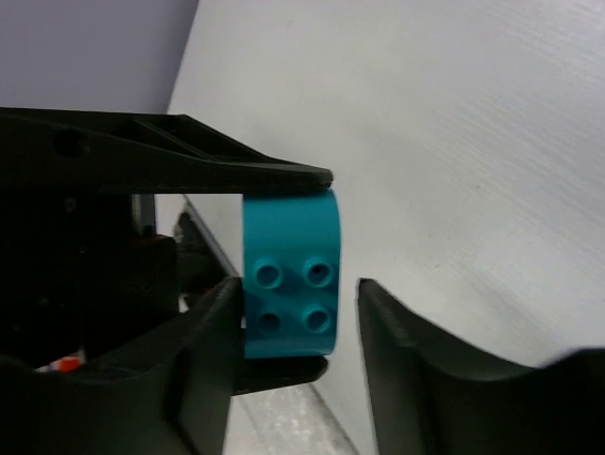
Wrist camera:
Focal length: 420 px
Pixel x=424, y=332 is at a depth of 9.2 cm.
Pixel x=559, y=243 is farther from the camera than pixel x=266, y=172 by 13.1 cm.
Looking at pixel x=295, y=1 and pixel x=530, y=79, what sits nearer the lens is pixel x=530, y=79.
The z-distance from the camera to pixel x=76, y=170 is 12.2 cm.
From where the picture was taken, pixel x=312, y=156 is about 43.3 cm away.
